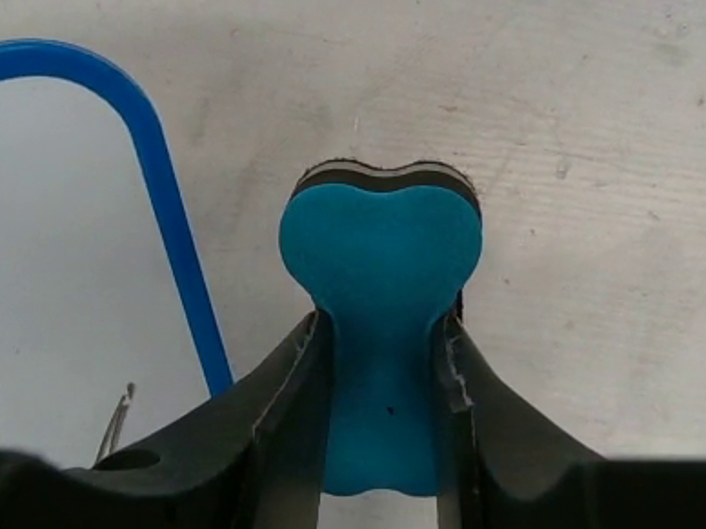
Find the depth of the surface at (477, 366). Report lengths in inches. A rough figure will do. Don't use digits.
Four inches.
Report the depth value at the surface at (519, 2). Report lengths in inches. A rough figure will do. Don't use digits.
Nine inches.
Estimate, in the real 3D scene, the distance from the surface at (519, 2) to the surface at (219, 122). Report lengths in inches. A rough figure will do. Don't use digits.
Four inches.
